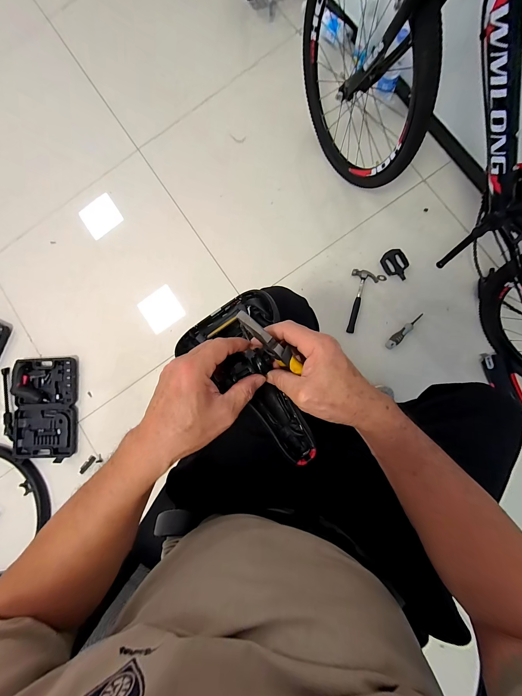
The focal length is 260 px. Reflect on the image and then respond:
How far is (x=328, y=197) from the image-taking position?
106.9 centimetres

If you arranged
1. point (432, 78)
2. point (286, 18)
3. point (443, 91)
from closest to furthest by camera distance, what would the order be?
point (432, 78)
point (443, 91)
point (286, 18)

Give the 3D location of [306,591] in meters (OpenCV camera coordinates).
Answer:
(0.042, 0.221, 0.244)

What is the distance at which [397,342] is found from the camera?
912 mm

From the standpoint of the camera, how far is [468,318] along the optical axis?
0.924m

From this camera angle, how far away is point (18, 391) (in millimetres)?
1022

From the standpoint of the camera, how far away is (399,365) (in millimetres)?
934

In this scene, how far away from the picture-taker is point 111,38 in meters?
1.077

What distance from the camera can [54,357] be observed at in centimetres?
104.8

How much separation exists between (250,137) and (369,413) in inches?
46.82

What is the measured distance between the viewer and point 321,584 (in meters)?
0.250

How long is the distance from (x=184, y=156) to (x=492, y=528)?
1.329 meters

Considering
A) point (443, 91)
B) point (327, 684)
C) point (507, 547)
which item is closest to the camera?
point (327, 684)

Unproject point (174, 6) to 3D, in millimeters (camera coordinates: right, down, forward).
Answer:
(-345, -1363, 1036)

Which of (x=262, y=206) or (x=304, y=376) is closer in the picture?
(x=304, y=376)

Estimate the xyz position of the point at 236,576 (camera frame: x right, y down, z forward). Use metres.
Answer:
(-0.023, 0.214, 0.252)

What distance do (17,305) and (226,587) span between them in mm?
1340

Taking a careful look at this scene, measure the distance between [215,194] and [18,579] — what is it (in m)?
1.130

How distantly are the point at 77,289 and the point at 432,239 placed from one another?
135.2 centimetres

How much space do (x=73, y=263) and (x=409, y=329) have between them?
4.325ft

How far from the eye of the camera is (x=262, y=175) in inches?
41.23

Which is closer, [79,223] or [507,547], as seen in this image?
[507,547]

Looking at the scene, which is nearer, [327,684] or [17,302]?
[327,684]
